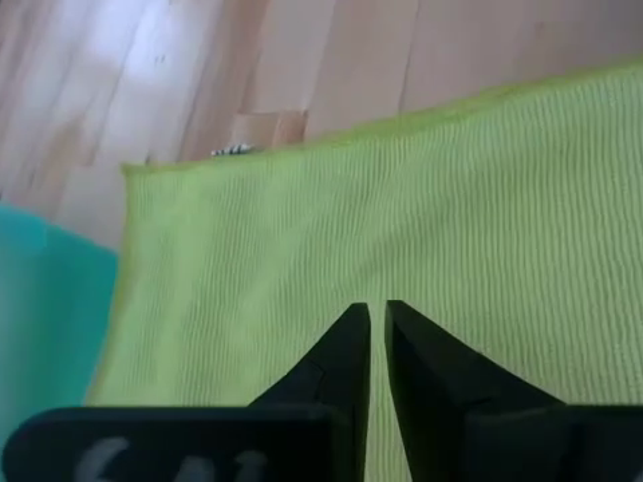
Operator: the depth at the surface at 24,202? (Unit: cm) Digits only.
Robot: 30.1
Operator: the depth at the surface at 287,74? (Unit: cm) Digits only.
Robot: 21.1
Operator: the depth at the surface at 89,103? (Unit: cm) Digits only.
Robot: 29.6
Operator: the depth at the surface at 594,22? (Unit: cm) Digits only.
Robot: 14.5
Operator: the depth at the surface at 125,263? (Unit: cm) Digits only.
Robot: 23.0
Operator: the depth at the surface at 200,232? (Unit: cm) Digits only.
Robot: 20.9
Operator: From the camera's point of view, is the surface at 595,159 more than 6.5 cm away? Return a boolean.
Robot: true
